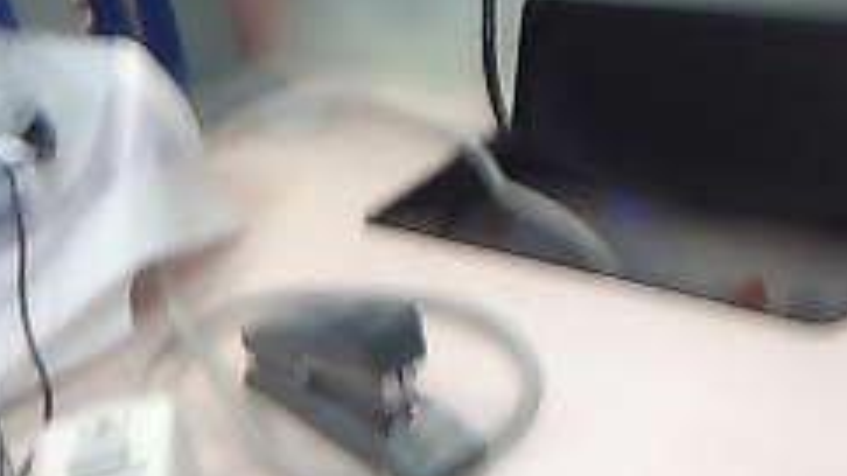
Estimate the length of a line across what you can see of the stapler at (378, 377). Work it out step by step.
Actual span ≈ 9.7 cm
Opposite edges: (285, 315), (486, 449)
Span in the image = √((486 − 285)² + (449 − 315)²) = 242 px
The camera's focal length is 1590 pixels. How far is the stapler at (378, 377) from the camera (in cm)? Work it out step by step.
Depth = focal length × actual span ÷ span in the image = 1590 × 9.7 ÷ 242 = 63.7 cm
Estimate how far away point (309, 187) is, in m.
0.857
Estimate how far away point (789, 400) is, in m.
0.591
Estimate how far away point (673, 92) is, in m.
0.777
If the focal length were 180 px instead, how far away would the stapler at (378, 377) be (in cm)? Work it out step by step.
Depth = focal length × actual span ÷ span in the image = 180 × 9.7 ÷ 242 = 7.2 cm
